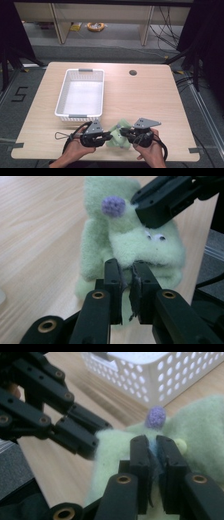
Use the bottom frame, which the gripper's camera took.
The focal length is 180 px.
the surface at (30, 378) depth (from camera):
14 centimetres
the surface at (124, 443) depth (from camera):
12 centimetres
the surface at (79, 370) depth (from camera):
38 centimetres
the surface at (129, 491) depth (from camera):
6 centimetres
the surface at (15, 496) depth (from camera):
45 centimetres
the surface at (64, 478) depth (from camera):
22 centimetres
